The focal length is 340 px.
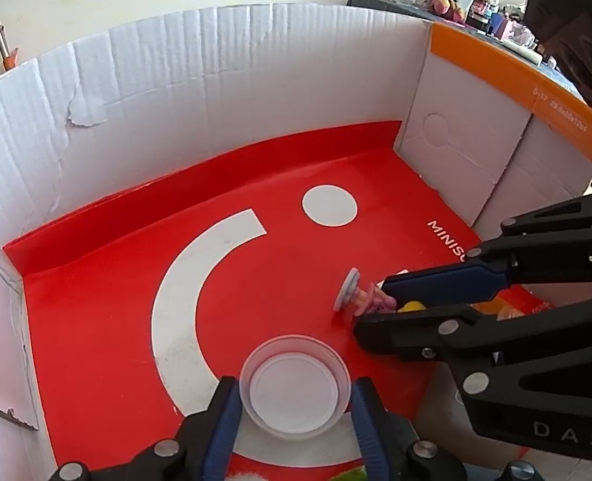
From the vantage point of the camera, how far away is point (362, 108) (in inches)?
7.91

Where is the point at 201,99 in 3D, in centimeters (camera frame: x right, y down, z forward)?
(-4.4, -6.9, 14.8)

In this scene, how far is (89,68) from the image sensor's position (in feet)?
0.35

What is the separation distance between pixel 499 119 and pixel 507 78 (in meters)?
0.03

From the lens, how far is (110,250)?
157 mm

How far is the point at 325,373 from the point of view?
0.12m

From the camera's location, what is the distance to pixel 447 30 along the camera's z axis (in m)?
0.16

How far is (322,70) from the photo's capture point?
0.554 ft

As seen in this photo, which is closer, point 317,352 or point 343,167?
point 317,352

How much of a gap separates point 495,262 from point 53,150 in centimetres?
18.9

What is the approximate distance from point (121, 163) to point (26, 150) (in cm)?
4.9

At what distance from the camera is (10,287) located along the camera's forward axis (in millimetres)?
127

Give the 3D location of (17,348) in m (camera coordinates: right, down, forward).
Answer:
(-0.133, 0.043, 0.111)

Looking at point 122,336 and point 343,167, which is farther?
point 343,167

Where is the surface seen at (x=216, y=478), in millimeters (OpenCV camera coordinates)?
(-20, 58, 66)

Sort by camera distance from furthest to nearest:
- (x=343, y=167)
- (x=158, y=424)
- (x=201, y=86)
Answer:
(x=343, y=167) > (x=201, y=86) > (x=158, y=424)

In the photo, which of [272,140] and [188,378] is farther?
[272,140]

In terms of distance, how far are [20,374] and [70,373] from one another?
2.8cm

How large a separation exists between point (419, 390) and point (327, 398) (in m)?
0.04

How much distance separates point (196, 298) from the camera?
0.475 ft

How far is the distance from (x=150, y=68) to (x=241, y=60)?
0.04 metres

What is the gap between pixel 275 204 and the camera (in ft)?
0.62

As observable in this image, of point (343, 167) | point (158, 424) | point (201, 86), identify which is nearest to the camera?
point (158, 424)
